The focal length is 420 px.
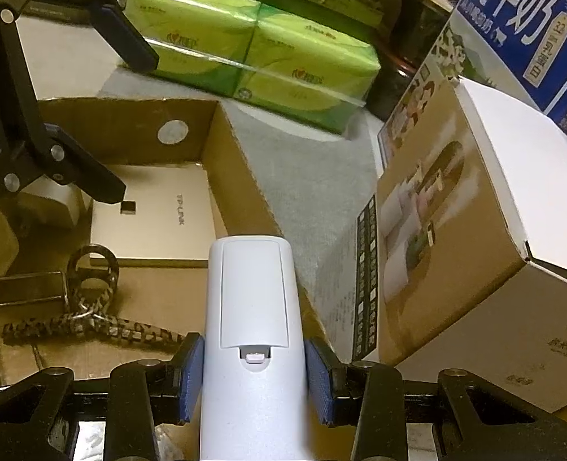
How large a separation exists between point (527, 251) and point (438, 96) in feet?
0.39

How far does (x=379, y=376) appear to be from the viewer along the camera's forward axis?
0.09m

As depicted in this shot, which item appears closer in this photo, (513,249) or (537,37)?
(513,249)

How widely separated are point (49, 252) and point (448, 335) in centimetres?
23.5

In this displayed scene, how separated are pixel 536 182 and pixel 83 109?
0.891 feet

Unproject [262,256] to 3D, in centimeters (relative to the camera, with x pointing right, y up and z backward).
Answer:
(-0.8, -1.0, -15.9)

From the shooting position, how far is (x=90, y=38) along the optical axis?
1.381 ft

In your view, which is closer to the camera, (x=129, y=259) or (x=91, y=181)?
(x=91, y=181)

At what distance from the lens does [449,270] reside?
152 mm

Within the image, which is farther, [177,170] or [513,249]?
[177,170]

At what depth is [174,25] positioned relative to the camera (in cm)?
36.2

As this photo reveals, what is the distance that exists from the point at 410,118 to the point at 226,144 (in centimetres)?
21.3

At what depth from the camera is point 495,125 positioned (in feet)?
0.55

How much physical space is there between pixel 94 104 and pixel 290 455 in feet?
0.83

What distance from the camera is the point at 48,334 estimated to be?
210 mm

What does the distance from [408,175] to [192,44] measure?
0.886 ft

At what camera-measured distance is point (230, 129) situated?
290mm

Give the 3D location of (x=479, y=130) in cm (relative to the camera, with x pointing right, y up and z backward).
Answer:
(8.3, 4.2, -16.2)

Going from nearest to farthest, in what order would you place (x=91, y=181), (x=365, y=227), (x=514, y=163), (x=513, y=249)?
(x=513, y=249), (x=514, y=163), (x=91, y=181), (x=365, y=227)

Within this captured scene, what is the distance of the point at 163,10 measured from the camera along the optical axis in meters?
0.35

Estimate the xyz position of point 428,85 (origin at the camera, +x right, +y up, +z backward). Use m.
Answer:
(0.145, 0.144, -0.385)

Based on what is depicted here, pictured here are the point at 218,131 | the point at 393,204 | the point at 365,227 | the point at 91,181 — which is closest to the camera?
the point at 91,181

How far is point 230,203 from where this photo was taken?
0.980 feet
